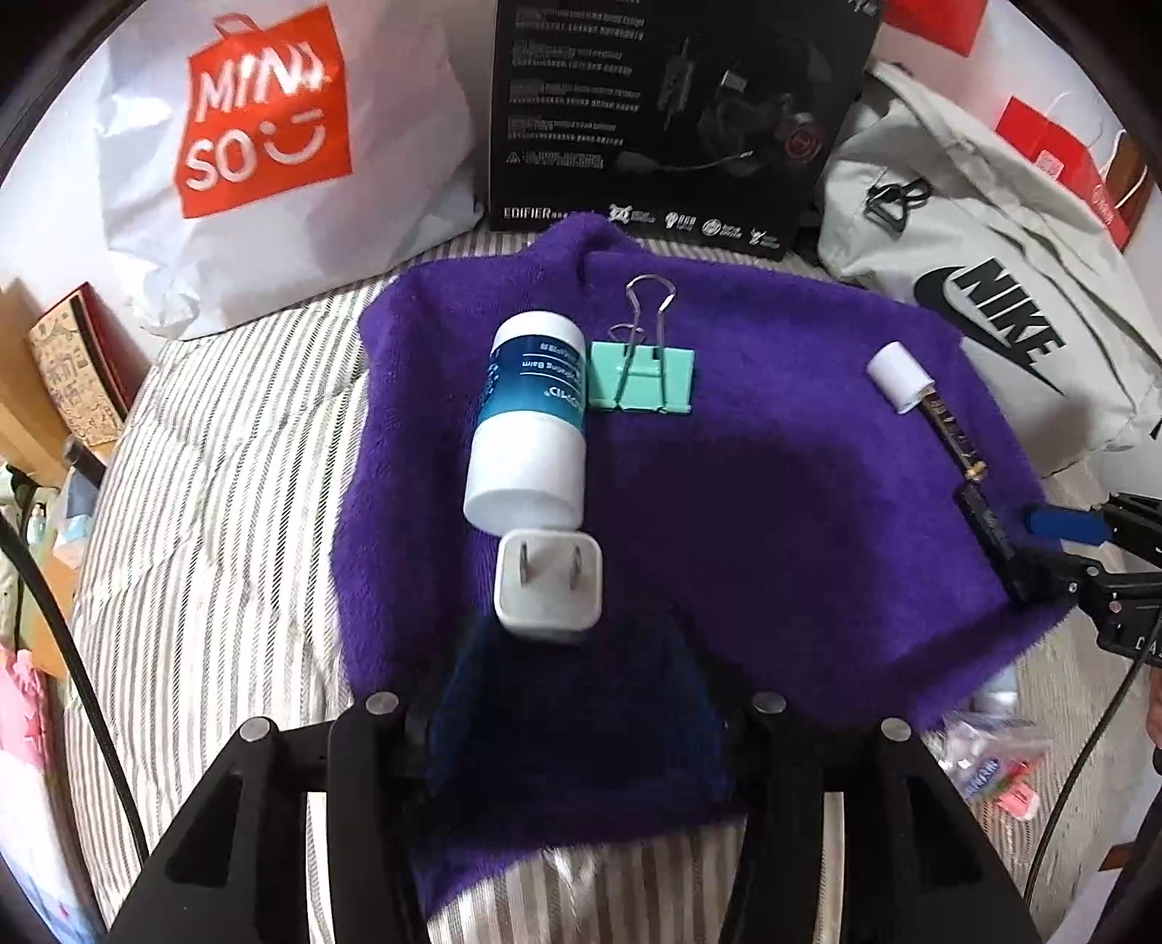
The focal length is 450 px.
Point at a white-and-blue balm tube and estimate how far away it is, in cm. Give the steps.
Location: (529, 425)
Edge pixels: (477, 421), (583, 426)
Apparent span = sqrt((583 - 477)^2 + (426 - 421)^2) = 106 px
Physical span ≈ 3.2 cm
Distance = focal length * physical span / apparent span = 450 * 3.2 / 106 = 13.6 cm
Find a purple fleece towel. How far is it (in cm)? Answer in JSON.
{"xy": [799, 509], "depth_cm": 16.4}
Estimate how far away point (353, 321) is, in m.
0.199
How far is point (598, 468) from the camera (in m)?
0.163
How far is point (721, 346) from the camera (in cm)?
20.2
